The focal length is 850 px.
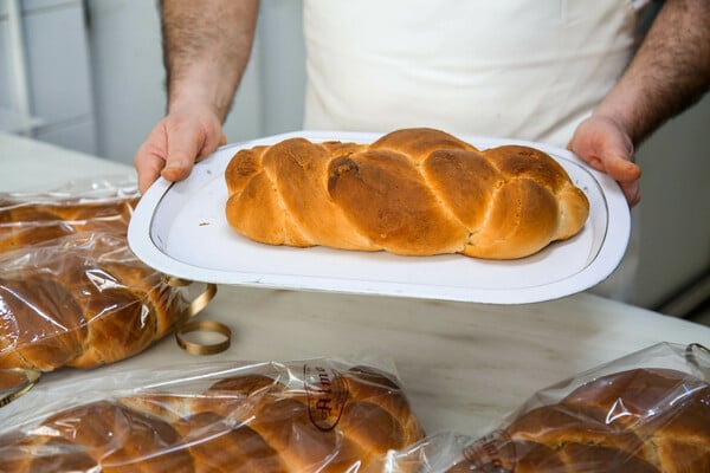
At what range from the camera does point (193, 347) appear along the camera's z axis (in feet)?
2.99

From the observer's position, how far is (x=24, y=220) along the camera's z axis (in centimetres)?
101

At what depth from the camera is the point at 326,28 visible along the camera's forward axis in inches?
50.2

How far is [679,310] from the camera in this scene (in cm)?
236

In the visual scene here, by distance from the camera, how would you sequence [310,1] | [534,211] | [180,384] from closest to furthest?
[180,384] → [534,211] → [310,1]

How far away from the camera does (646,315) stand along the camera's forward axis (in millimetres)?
1013

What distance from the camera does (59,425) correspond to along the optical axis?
64 centimetres

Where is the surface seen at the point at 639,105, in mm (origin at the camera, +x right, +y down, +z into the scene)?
(366, -168, 1096)

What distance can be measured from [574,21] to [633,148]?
22cm

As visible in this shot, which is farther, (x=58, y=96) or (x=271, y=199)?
(x=58, y=96)

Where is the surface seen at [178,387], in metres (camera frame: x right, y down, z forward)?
(-0.14, 0.12, 0.69)

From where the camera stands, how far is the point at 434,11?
1.18 metres

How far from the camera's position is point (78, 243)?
945 millimetres

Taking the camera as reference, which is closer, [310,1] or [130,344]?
[130,344]

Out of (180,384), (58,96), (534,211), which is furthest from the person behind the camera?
(58,96)

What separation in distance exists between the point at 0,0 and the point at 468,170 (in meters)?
1.57

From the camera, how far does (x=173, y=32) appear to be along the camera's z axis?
132 centimetres

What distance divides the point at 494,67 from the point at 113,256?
59cm

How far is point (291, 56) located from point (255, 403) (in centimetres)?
186

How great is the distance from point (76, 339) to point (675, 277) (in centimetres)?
183

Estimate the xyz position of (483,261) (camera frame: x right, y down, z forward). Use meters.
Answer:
(0.12, 0.02, 0.83)

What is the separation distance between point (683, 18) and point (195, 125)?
677 mm

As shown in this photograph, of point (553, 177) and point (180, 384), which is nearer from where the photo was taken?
point (180, 384)
